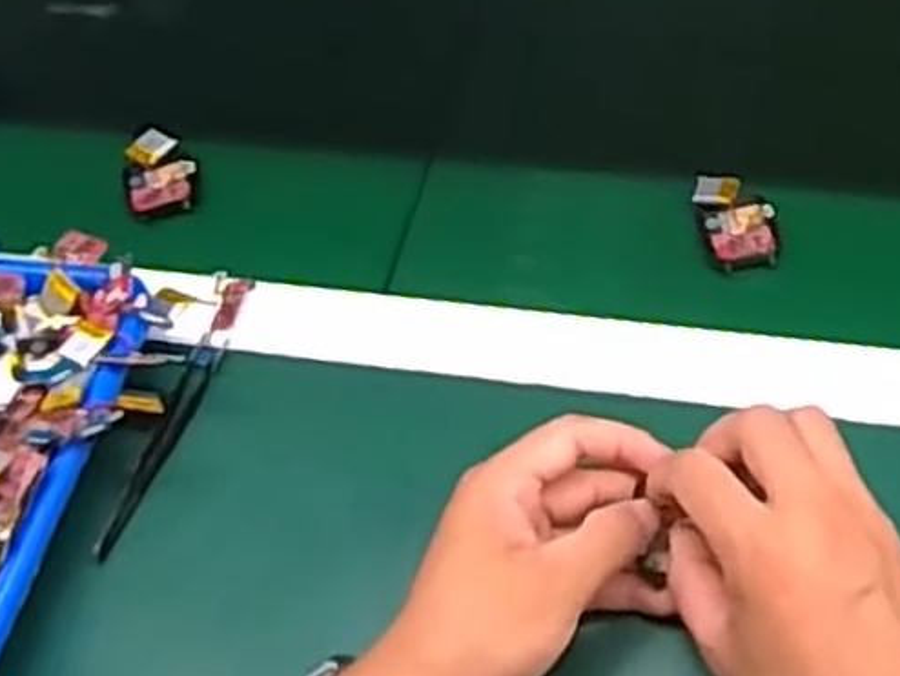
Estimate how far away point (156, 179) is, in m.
0.65
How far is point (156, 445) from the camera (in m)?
0.55
